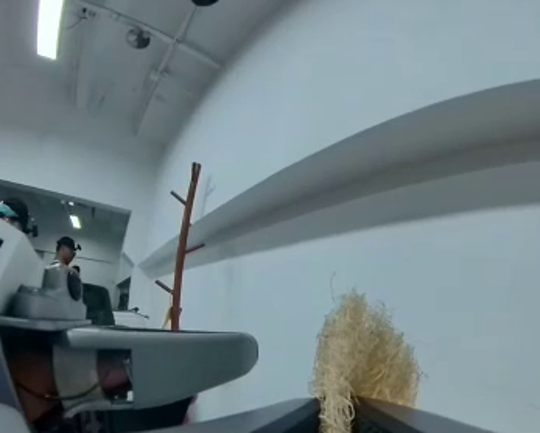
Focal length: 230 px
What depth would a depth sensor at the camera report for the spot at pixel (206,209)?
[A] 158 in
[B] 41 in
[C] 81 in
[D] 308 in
[B] 41 in
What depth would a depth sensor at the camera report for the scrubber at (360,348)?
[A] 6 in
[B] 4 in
[B] 4 in
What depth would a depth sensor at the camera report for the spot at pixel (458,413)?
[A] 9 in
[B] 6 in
[A] 9 in
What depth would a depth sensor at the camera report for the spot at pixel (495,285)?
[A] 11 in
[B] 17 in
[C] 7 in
[A] 11 in
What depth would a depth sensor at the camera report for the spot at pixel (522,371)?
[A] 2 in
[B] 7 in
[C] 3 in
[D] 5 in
[B] 7 in
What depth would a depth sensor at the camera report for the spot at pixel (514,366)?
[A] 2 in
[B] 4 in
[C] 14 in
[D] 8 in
[D] 8 in
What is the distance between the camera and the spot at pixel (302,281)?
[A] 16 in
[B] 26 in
[B] 26 in
